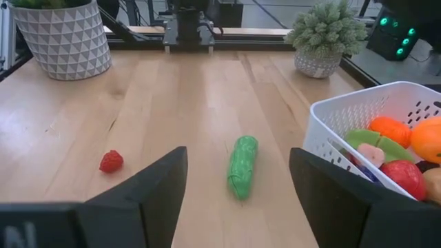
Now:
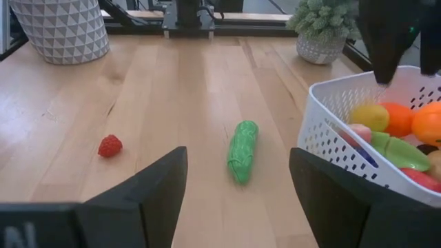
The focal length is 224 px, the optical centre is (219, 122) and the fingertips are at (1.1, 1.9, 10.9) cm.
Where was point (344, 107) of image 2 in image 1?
[344, 123]
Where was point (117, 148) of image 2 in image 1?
[118, 164]
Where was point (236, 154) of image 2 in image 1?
[236, 169]
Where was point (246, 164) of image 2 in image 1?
[246, 179]
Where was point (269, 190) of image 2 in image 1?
[269, 205]
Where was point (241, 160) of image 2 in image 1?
[240, 175]
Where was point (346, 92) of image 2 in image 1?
[346, 109]
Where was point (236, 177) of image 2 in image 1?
[235, 192]
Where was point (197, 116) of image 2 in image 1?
[197, 131]
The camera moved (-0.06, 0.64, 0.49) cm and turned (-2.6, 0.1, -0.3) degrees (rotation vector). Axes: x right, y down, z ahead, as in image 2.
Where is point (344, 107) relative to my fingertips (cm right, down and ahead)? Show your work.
Match in image 1: (344, 123)
Lens distortion: small
Corrected for the turn = (344, 123) rotated by (2.6, -0.1, 0.3) degrees = (344, 113)
Parallax in y = 113 - 107 = 6 px, too small to triangulate
Estimated depth ≈ 28.7 cm
Right of the camera = (x - centre x) * depth / focal length = (344 - 219) * 28.7 / 224 = 16.0 cm
Down from the camera = (y - centre y) * depth / focal length = (107 - 122) * 28.7 / 224 = -1.9 cm
From the fingertips = (right, down, depth) - fingertips = (16.0, -1.9, 28.7) - (1.1, 1.9, 10.9) = (14.9, -3.8, 17.8) cm
Would closing now pinch that exact spot? no
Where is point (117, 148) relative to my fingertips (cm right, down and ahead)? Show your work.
Match in image 1: (118, 164)
Lens distortion: small
Corrected for the turn = (118, 164) rotated by (2.6, -0.1, 0.3) degrees = (118, 153)
Parallax in y = 153 - 148 = 5 px, too small to triangulate
Estimated depth ≈ 26.5 cm
Right of the camera = (x - centre x) * depth / focal length = (117 - 219) * 26.5 / 224 = -12.1 cm
Down from the camera = (y - centre y) * depth / focal length = (148 - 122) * 26.5 / 224 = 3.1 cm
From the fingertips = (right, down, depth) - fingertips = (-12.1, 3.1, 26.5) - (1.1, 1.9, 10.9) = (-13.2, 1.2, 15.6) cm
Would closing now pinch that exact spot? no
